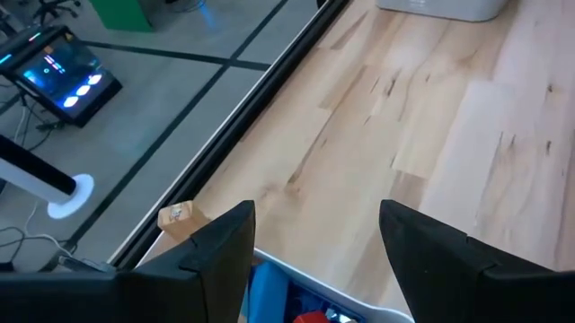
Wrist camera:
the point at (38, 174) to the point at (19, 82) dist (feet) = 2.6
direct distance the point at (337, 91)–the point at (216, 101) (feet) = 5.2
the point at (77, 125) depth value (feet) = 7.1
